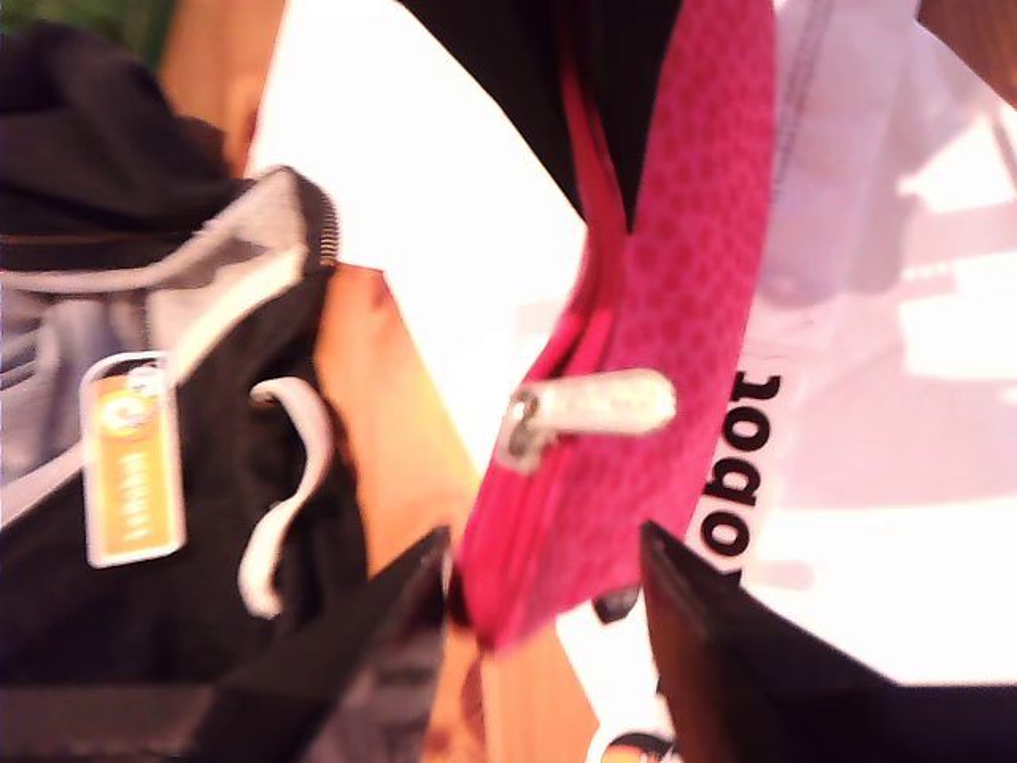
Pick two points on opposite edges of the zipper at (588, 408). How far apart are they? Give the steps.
Actual size ≈ 3.0 cm
Edge pixels: (497, 439), (669, 381)
Size in the image = √((669 − 497)² + (439 − 381)²) = 182 px
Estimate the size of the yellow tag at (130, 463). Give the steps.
Actual size ≈ 10.2 cm
Edge pixels: (123, 353), (137, 559)
Size in the image = √((137 − 123)² + (559 − 353)²) = 206 px
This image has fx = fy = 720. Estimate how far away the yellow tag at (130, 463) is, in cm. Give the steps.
Depth = focal length × actual size ÷ size in the image = 720 × 10.2 ÷ 206 = 35.7 cm
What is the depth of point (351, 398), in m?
0.323
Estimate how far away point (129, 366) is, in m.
0.356
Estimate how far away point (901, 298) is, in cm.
22.0
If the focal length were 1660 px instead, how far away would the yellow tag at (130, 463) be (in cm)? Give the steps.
Depth = focal length × actual size ÷ size in the image = 1660 × 10.2 ÷ 206 = 82.2 cm
